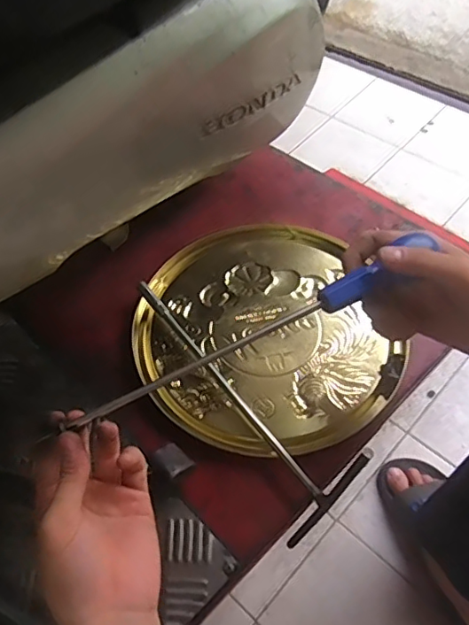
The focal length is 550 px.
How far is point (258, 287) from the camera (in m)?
0.543
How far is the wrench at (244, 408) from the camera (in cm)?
51.9
